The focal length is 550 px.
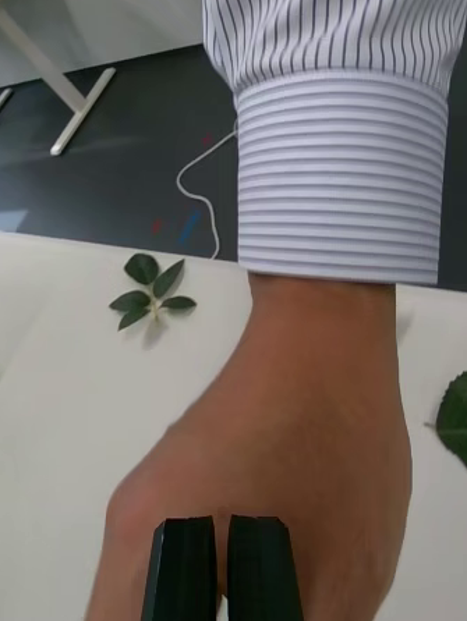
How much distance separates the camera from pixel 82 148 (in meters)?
2.594

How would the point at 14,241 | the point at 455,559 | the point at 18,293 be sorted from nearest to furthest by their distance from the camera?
1. the point at 455,559
2. the point at 18,293
3. the point at 14,241

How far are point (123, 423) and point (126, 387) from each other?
0.044m

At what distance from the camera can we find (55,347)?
28.63 inches

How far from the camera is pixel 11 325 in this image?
2.642 feet

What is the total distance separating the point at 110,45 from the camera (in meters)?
2.715

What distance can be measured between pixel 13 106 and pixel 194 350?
3358mm

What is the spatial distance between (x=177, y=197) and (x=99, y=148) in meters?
0.725

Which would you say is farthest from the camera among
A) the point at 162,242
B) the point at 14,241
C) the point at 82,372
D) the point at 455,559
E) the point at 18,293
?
the point at 162,242

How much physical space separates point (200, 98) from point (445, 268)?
139.0 centimetres

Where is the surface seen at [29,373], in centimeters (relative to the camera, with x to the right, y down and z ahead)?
(-27.0, 8.3, 72.4)

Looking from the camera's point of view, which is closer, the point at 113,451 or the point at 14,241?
the point at 113,451

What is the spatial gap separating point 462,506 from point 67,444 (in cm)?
41.4

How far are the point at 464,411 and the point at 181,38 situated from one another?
249.3cm

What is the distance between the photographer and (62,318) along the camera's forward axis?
0.750 meters

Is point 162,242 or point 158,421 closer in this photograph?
point 158,421

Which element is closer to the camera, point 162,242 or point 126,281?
point 126,281

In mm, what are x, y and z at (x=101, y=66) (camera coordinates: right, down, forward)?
(-739, -1366, 2918)

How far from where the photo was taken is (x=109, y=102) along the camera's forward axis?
2696 mm

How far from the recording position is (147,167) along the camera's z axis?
7.320ft

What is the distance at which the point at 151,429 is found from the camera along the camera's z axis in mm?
579

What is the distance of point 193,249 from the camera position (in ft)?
6.056

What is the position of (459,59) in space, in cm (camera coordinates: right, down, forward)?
(69.0, -77.0, 163.2)
